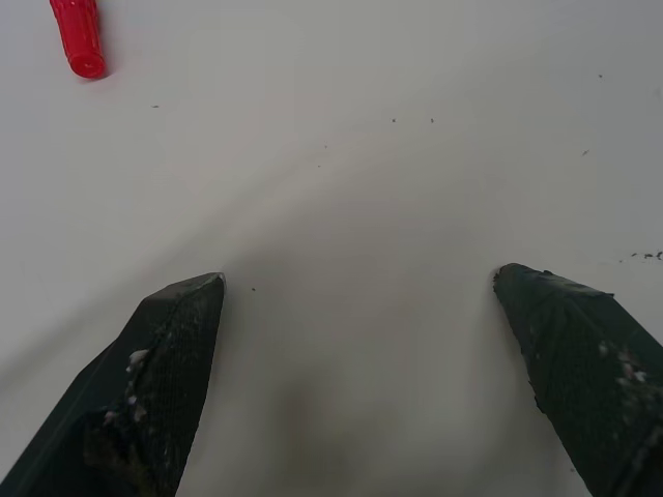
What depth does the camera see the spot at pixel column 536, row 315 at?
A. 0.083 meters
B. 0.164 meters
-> A. 0.083 meters
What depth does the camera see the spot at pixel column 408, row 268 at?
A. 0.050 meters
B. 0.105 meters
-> B. 0.105 meters
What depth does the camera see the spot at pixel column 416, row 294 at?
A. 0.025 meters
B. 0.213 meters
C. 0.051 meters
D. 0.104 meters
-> D. 0.104 meters
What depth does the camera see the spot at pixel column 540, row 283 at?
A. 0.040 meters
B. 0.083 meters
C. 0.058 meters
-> B. 0.083 meters
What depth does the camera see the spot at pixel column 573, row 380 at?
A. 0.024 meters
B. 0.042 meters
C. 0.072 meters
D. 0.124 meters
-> C. 0.072 meters
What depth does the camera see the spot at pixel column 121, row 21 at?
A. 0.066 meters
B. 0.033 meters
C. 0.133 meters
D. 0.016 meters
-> C. 0.133 meters
